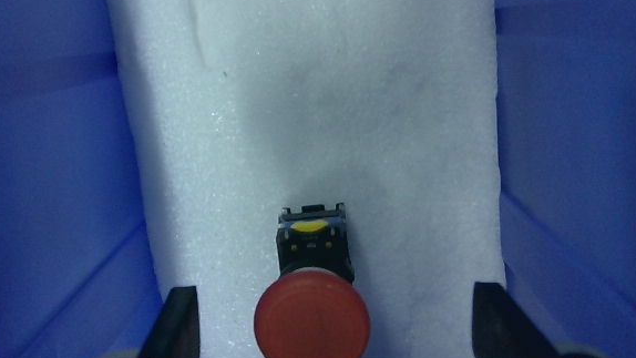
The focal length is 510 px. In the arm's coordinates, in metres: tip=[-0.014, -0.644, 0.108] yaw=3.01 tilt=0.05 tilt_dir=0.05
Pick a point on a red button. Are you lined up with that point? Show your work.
Red button: at (313, 321)
Going straight down, the gripper lands at: (331, 296)
Gap right in the picture ≈ -0.006 m
Gap up in the picture ≈ -0.009 m
Picture right, in the arm's axes = (cos(yaw), sin(yaw)) = (cos(3.01), sin(3.01)) = (-0.991, 0.131)
Picture up, in the arm's axes = (-sin(yaw), cos(yaw)) = (-0.131, -0.991)
Move = gap right * picture right + gap up * picture up = -0.006 * (-0.991, 0.131) + (-0.009) * (-0.131, -0.991) = (0.007, 0.008) m
Goal = tip + move = (-0.014, -0.644) + (0.007, 0.008) = (-0.007, -0.636) m
Length of the move = sqrt(0.007^2 + 0.008^2) = 0.011 m
Lined up (within 0.02 m)? 0.011 < 0.02, so yes
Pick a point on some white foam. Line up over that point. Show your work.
White foam: at (307, 50)
Going straight down, the gripper lands at: (331, 296)
Gap right in the picture ≈ -0.008 m
Gap up in the picture ≈ 0.079 m
Picture right, in the arm's axes = (cos(yaw), sin(yaw)) = (cos(3.01), sin(3.01)) = (-0.991, 0.131)
Picture up, in the arm's axes = (-sin(yaw), cos(yaw)) = (-0.131, -0.991)
Move = gap right * picture right + gap up * picture up = -0.008 * (-0.991, 0.131) + 0.079 * (-0.131, -0.991) = (-0.002, -0.079) m
Goal = tip + move = (-0.014, -0.644) + (-0.002, -0.079) = (-0.016, -0.723) m
Length of the move = sqrt((-0.002)^2 + (-0.079)^2) = 0.079 m
Lined up before moving (within 0.02 m)? 0.079 >= 0.02, so no
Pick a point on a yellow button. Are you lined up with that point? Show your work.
Yellow button: at (313, 226)
Going straight down, the gripper lands at: (331, 296)
Gap right in the picture ≈ -0.006 m
Gap up in the picture ≈ 0.009 m
Picture right, in the arm's axes = (cos(yaw), sin(yaw)) = (cos(3.01), sin(3.01)) = (-0.991, 0.131)
Picture up, in the arm's axes = (-sin(yaw), cos(yaw)) = (-0.131, -0.991)
Move = gap right * picture right + gap up * picture up = -0.006 * (-0.991, 0.131) + 0.009 * (-0.131, -0.991) = (0.005, -0.010) m
Goal = tip + move = (-0.014, -0.644) + (0.005, -0.010) = (-0.009, -0.654) m
Length of the move = sqrt(0.005^2 + (-0.010)^2) = 0.011 m
Lined up (within 0.02 m)? 0.011 < 0.02, so yes
